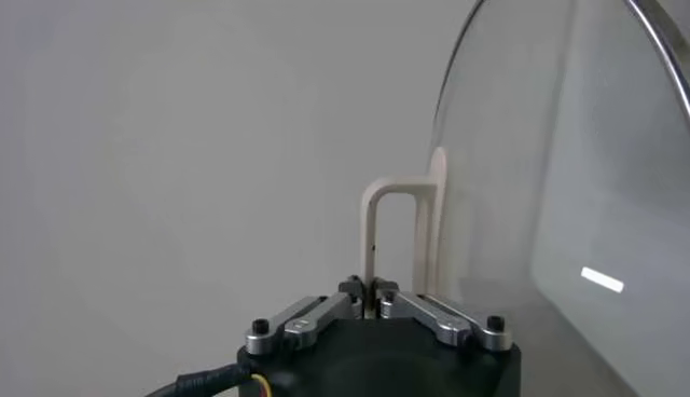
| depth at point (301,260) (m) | 0.609 |
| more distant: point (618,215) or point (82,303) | point (82,303) |
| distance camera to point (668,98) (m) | 0.318 |
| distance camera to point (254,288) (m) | 0.629 |
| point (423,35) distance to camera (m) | 0.512 |
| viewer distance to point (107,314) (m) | 0.665 |
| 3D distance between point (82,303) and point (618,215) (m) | 0.861 |
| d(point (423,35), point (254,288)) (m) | 0.495 |
